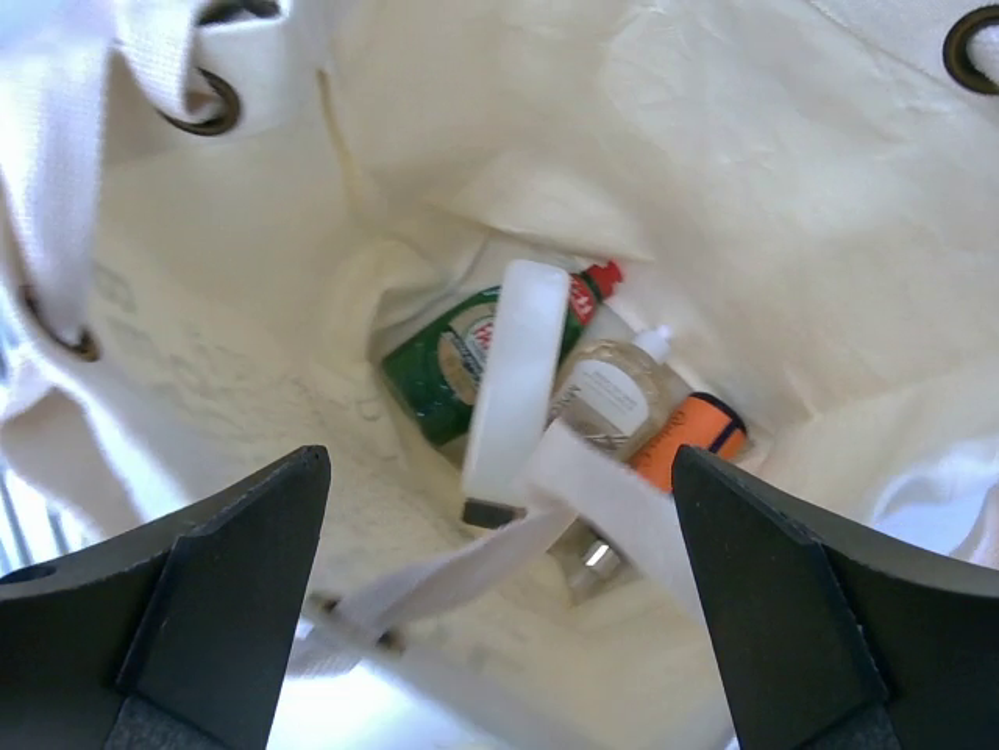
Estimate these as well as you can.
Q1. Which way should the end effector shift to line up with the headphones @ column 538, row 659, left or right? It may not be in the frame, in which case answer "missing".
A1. missing

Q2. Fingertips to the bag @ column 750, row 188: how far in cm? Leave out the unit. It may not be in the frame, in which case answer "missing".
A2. 23.8

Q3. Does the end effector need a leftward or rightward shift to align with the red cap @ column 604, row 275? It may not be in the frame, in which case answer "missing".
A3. right

